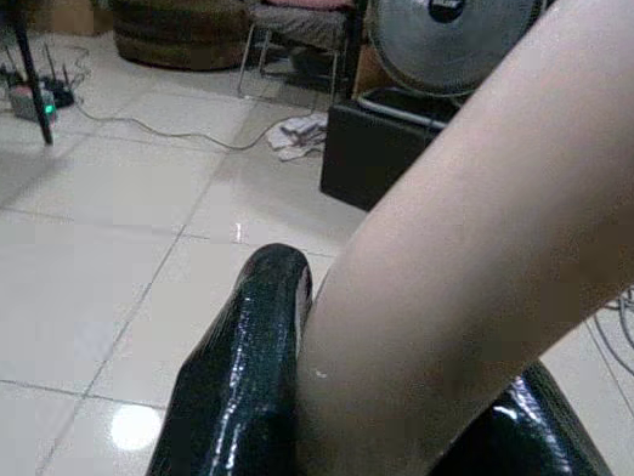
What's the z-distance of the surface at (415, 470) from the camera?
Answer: Its depth is about 2.5 inches.
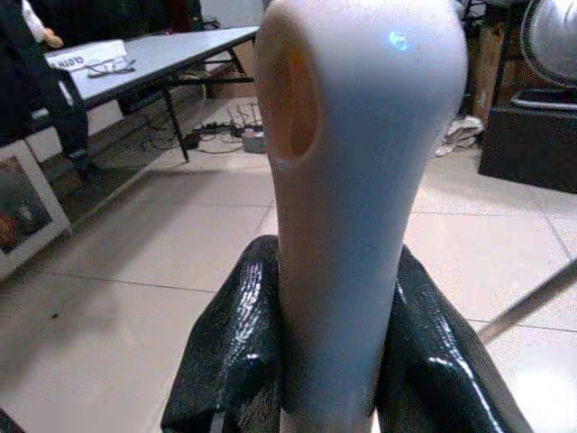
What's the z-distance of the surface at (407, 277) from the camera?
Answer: Its depth is about 2.7 inches.
